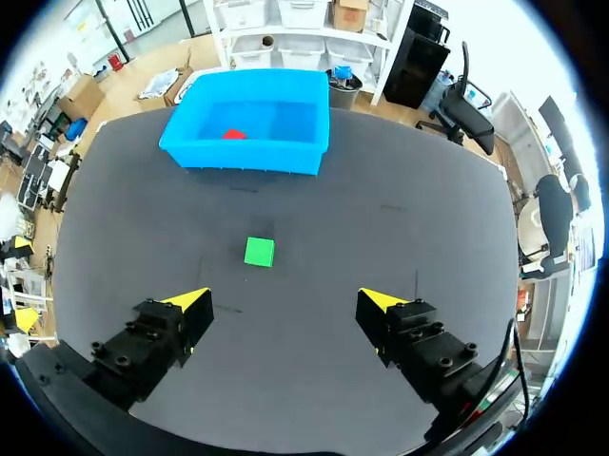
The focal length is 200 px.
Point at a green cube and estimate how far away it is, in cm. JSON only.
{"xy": [260, 252], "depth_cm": 21.7}
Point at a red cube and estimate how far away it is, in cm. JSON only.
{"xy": [234, 134], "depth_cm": 25.8}
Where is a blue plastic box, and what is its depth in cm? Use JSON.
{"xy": [248, 145], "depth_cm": 21.4}
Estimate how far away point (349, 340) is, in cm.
21.3
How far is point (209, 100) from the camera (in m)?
0.305
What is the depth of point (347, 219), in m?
0.257
